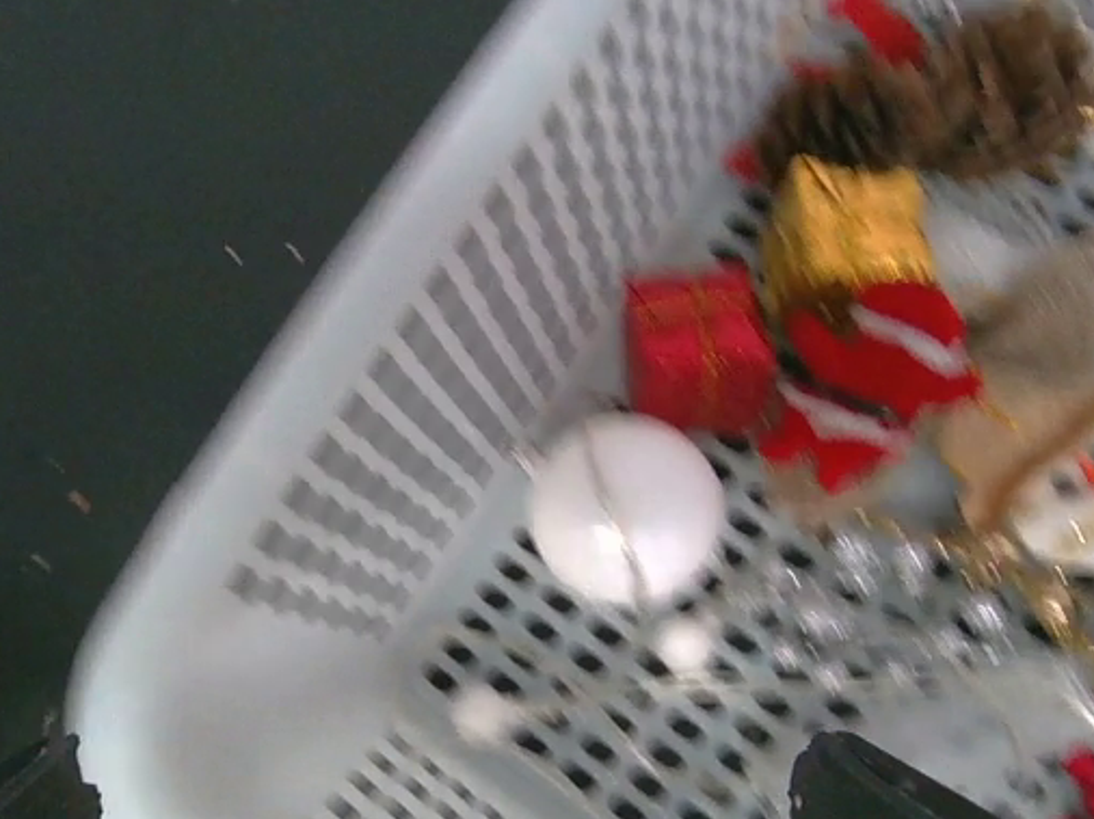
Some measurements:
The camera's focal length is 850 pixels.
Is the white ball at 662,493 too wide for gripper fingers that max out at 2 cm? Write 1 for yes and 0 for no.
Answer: 1
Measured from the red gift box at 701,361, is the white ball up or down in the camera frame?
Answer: Down.
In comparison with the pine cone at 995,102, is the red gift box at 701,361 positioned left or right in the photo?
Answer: Left.
